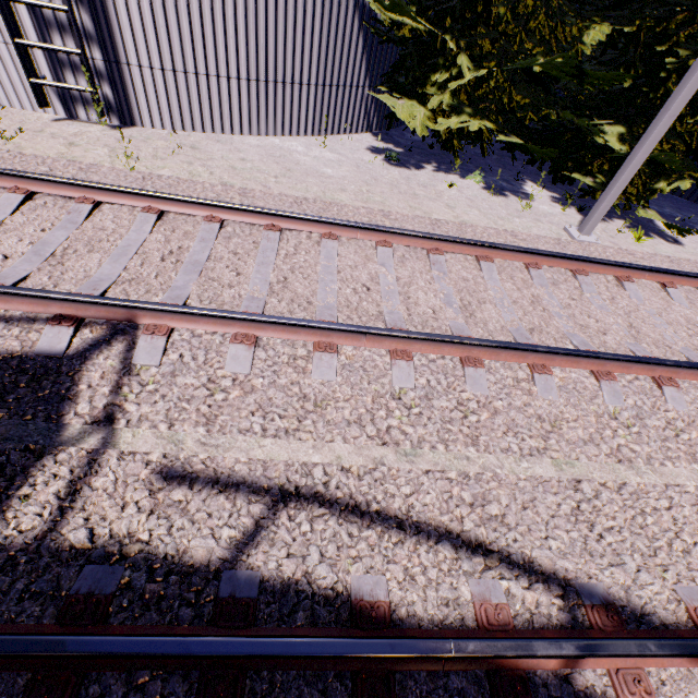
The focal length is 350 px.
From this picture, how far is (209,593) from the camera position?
2.02 metres

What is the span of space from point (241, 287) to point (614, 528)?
4089 mm

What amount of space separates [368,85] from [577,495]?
29.9 feet

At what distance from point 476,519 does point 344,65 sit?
8890 mm

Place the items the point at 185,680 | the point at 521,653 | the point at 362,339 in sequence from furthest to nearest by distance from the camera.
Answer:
the point at 362,339 → the point at 521,653 → the point at 185,680

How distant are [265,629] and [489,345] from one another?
299 centimetres

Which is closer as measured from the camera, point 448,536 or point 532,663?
point 532,663

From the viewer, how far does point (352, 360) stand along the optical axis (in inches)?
136

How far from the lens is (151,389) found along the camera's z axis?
2.95 meters

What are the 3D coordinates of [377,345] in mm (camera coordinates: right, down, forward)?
(293, -39, 3533)

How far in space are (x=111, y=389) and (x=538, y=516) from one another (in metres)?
3.59

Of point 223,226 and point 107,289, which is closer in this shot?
point 107,289

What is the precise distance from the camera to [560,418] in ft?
11.4

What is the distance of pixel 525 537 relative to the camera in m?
2.60

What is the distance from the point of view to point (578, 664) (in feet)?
6.73

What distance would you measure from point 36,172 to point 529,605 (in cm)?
724

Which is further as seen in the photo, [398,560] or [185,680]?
[398,560]

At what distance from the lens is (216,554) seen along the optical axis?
2.18 metres

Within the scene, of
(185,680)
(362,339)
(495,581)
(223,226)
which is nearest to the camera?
(185,680)

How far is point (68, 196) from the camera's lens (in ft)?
14.9

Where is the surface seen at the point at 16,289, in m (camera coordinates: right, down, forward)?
(-2.88, -0.52, 3.03)

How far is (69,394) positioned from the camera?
2.81 metres

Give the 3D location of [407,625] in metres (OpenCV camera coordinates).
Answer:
(0.35, 1.65, 2.08)
